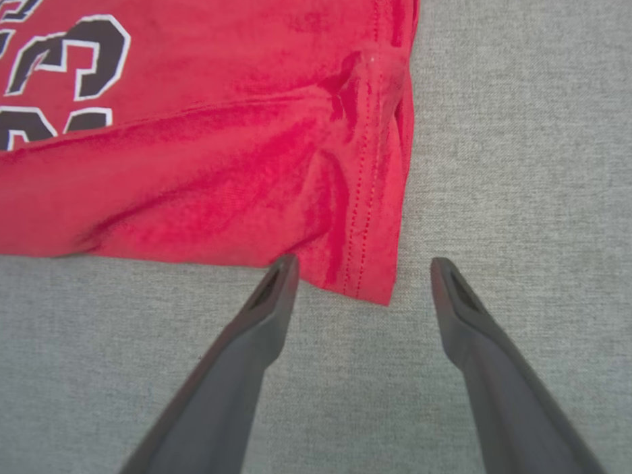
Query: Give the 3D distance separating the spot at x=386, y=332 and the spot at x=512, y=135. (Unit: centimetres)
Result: 9.5 centimetres
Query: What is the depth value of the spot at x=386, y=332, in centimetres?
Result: Roughly 13.1 centimetres.
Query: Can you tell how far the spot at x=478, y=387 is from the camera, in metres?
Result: That's 0.067 metres.
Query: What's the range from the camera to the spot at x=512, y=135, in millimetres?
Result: It's 126 millimetres away.
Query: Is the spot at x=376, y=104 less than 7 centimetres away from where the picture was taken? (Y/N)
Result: N
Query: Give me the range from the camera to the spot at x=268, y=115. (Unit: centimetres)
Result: Looks like 14.4 centimetres.
